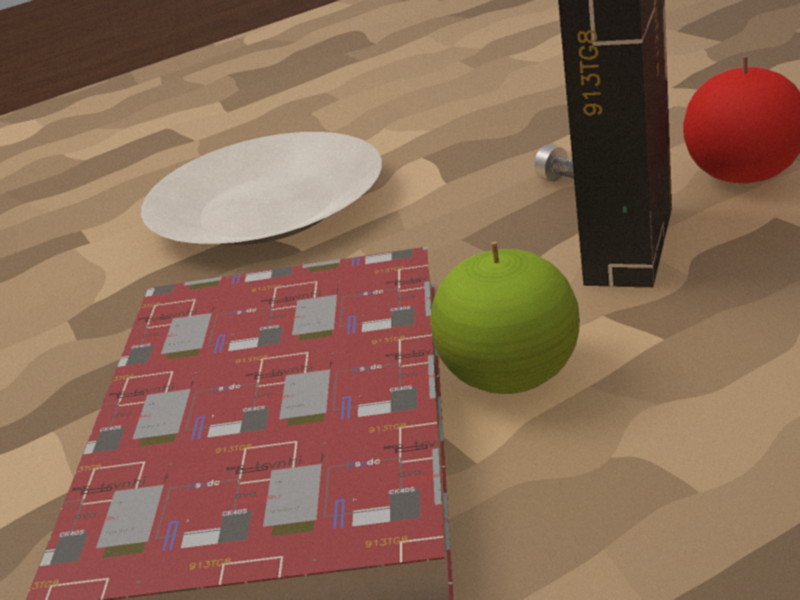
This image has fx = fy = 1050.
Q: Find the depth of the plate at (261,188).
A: About 75 centimetres
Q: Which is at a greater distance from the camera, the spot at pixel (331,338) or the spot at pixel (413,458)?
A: The spot at pixel (331,338)
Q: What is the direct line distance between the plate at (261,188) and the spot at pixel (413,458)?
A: About 36 centimetres
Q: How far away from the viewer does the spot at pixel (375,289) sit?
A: About 56 centimetres
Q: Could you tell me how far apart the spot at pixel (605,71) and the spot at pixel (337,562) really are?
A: About 27 centimetres
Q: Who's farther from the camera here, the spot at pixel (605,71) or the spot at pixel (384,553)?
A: The spot at pixel (605,71)
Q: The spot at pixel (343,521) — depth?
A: About 41 centimetres
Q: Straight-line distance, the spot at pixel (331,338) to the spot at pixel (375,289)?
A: About 5 centimetres
